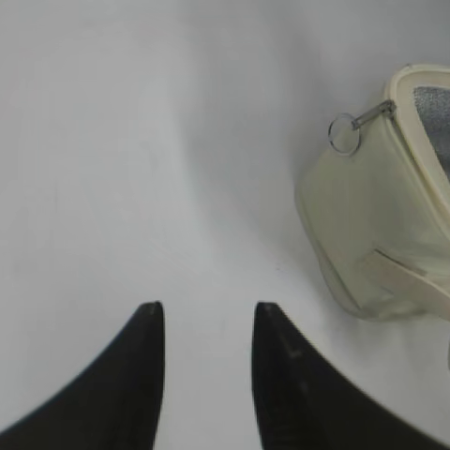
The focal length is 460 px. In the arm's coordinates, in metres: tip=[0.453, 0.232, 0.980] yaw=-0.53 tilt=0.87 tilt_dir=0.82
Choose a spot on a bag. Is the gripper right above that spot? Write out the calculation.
Bag: pixel (397, 202)
Where the gripper would land: (124, 406)
Offset right in the picture ≈ 0.143 m
Offset up in the picture ≈ 0.109 m
Picture right, in the arm's axes = (cos(yaw), sin(yaw)) = (cos(-0.53), sin(-0.53)) = (0.863, -0.506)
Picture up, in the arm's axes = (-sin(yaw), cos(yaw)) = (0.506, 0.863)
Move = offset right × picture right + offset up × picture up = 0.143 × (0.863, -0.506) + 0.109 × (0.506, 0.863) = (0.179, 0.022) m
Target = tip + move = (0.453, 0.232) + (0.179, 0.022) = (0.632, 0.254) m
Distance to move = √(0.179² + 0.022²) = 0.180 m
Lined up (within 0.02 m)? 0.180 ≥ 0.02, so no
